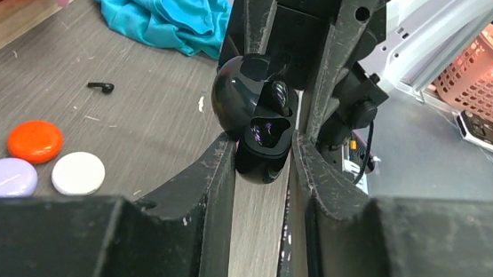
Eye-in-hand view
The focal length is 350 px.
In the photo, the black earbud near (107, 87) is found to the left of the gripper.
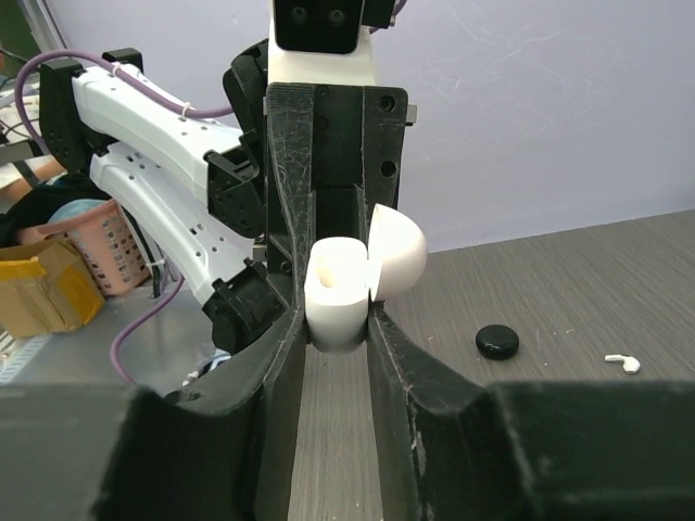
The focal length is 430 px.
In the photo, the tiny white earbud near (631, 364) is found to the right of the gripper.
